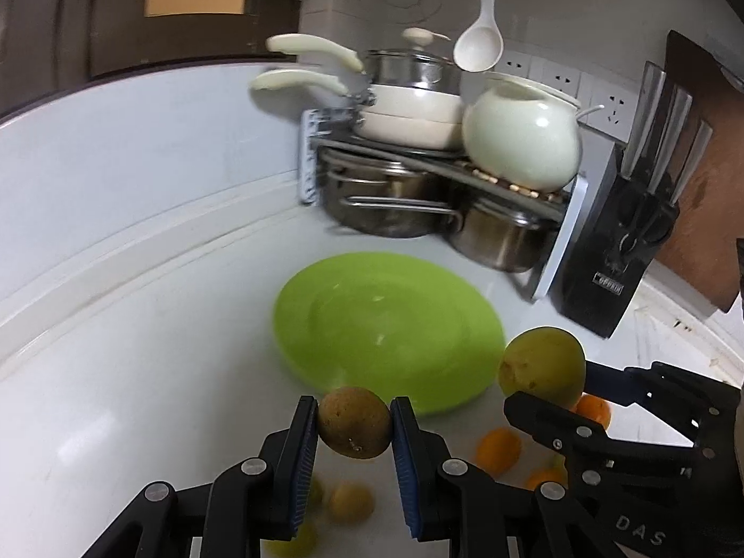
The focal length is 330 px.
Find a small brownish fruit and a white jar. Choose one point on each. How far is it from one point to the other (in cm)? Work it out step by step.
Small brownish fruit: at (356, 426), depth ≈ 10.7 cm
White jar: at (521, 130), depth ≈ 26.9 cm
Difference across the image ≈ 29.6 cm
Depth difference = 26.9 − 10.7 = 16.2 cm
Distance = √(difference across the image² + depth difference²) = √(29.6² + 16.2²) = 33.7 cm
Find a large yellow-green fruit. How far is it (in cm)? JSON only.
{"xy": [542, 363], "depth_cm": 13.6}
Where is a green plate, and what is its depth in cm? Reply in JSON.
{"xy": [394, 325], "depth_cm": 31.6}
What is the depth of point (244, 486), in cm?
6.8
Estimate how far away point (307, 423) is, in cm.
10.2
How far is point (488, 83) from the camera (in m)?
0.281
